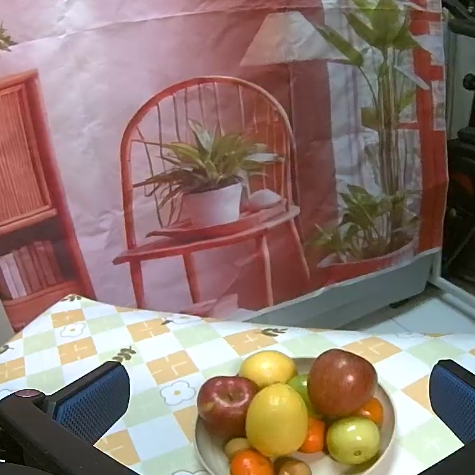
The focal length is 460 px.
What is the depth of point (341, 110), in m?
1.086
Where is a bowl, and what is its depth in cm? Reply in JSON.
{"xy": [387, 417], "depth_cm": 41.3}
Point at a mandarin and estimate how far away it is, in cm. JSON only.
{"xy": [251, 469], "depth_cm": 35.7}
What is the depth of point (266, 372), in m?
0.452
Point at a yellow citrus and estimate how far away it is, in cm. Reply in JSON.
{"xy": [276, 419], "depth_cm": 36.5}
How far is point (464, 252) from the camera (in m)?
1.422
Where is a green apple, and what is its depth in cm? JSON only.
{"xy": [353, 440], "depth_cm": 37.3}
